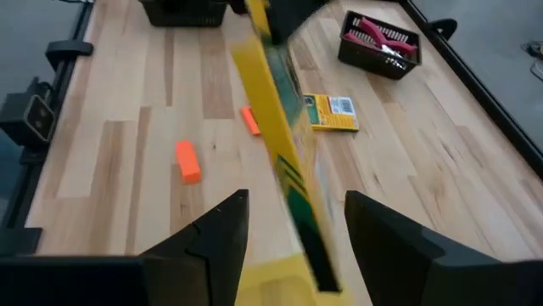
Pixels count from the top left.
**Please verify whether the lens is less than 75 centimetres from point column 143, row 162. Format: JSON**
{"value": true}

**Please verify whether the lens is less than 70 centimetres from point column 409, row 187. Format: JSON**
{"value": true}

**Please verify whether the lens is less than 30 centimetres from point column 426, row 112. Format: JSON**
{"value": false}

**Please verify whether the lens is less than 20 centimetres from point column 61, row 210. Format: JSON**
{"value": false}

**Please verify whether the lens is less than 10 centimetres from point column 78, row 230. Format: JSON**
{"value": false}

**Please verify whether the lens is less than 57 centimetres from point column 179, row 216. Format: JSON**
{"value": true}

